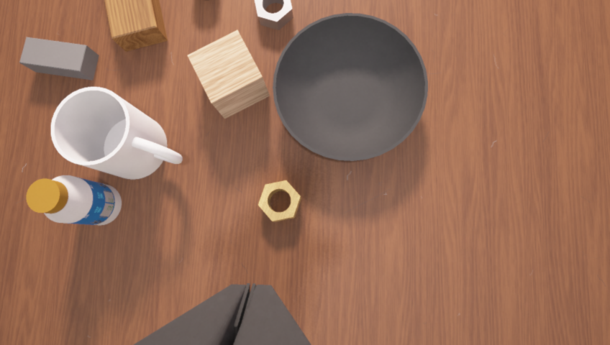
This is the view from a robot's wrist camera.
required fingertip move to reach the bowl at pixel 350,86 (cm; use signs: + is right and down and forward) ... (7.4, -9.8, 33.6)
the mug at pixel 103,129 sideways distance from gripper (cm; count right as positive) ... -19.6
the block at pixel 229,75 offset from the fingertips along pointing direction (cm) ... 29.3
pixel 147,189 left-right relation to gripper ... left
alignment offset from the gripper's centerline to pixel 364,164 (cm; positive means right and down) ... (8.8, -1.4)
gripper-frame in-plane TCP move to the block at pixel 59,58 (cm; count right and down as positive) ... (-24.5, -12.8)
